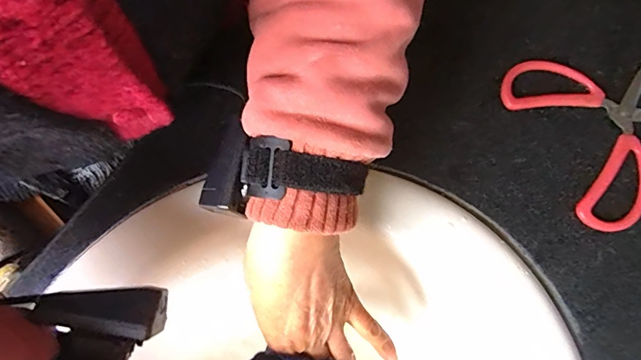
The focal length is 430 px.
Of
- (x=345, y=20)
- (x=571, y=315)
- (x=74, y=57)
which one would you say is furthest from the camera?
(x=571, y=315)

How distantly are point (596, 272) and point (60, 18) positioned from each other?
1.257ft

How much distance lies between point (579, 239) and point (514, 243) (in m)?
0.053

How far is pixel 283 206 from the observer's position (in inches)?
9.36

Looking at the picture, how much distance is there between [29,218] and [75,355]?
260 mm

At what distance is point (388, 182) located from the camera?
0.346 meters

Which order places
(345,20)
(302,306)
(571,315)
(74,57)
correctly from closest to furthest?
(74,57)
(345,20)
(302,306)
(571,315)

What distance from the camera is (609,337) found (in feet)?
1.062

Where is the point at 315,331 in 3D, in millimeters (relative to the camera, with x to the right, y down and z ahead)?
(-3, 99, 274)

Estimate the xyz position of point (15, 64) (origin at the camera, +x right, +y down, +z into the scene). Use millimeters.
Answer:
(-94, -36, 135)

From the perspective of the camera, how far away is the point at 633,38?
15.15 inches

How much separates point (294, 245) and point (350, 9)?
0.130m

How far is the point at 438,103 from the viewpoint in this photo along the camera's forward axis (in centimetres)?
37.8

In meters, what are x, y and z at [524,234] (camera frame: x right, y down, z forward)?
(0.165, 0.045, 0.344)

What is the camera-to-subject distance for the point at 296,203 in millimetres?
236

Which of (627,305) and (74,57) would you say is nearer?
(74,57)

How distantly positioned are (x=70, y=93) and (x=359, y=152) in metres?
0.136

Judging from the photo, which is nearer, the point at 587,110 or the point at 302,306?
the point at 302,306

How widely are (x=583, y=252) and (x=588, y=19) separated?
0.212 meters

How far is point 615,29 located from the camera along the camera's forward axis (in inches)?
15.31

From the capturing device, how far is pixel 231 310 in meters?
0.468

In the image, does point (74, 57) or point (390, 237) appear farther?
point (390, 237)

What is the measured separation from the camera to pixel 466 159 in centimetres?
36.5
